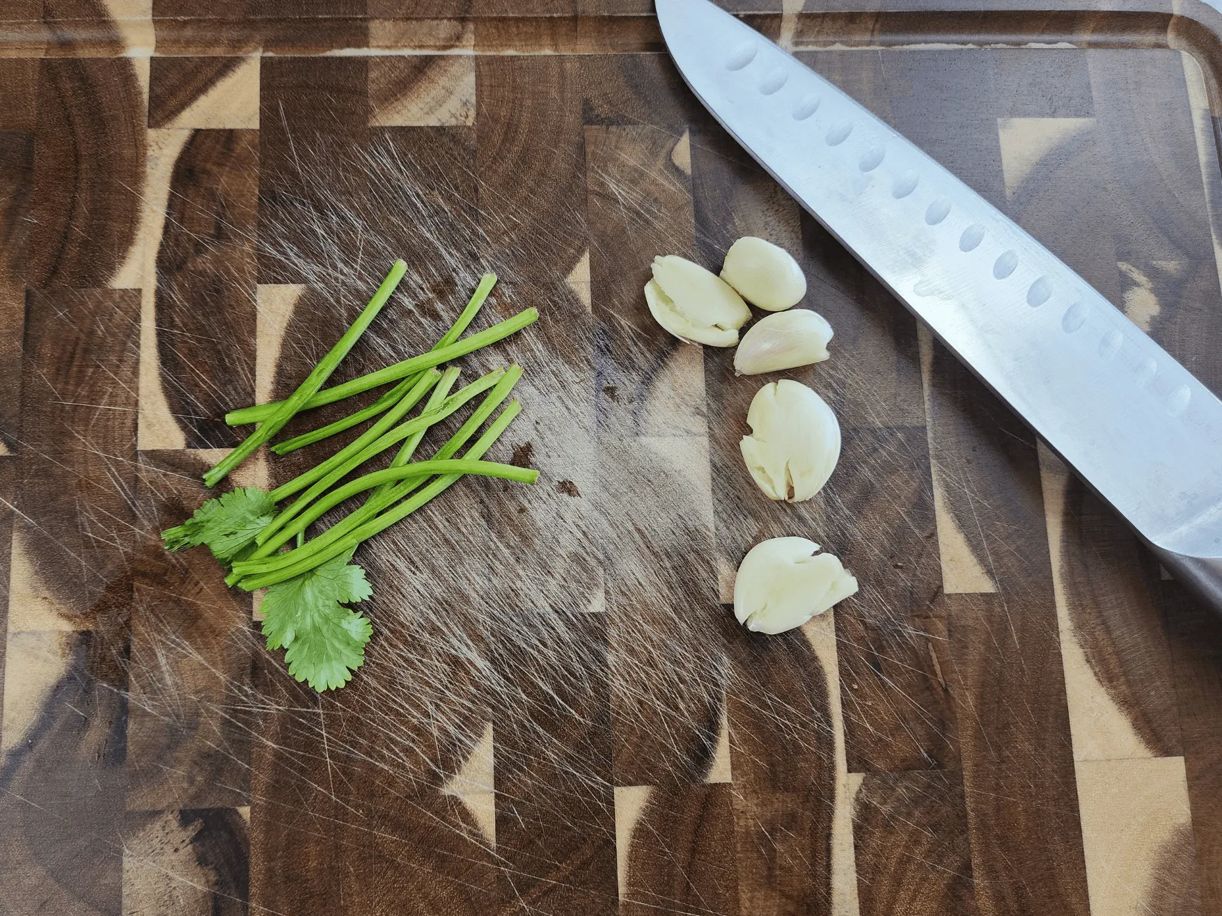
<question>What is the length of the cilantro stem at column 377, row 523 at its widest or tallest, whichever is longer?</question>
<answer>It's 8.7 centimeters long.</answer>
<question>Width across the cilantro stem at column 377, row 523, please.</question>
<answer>About 0.3 centimeters.</answer>
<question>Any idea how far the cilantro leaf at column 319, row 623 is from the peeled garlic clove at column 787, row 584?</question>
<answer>Looks like 12.4 centimeters.</answer>
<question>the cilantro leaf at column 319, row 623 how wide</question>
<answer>About 2.9 centimeters across.</answer>
